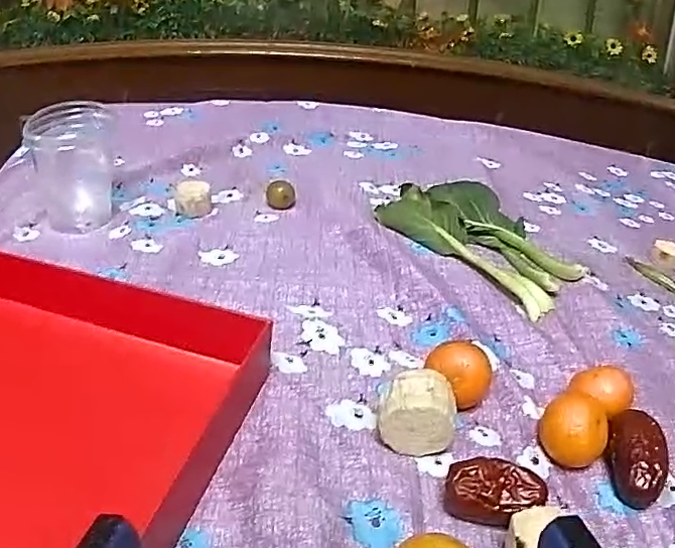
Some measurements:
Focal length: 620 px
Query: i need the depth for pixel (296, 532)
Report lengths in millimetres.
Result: It's roughly 233 millimetres from the lens.
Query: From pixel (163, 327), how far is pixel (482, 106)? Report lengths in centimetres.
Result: Just about 121.9 centimetres.
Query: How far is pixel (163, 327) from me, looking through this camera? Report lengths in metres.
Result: Depth: 0.323 metres.
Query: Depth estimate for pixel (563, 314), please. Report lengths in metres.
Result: I'd estimate 0.400 metres.
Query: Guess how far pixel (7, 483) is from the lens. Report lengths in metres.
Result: Its depth is about 0.232 metres.
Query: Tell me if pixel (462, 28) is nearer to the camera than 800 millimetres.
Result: no
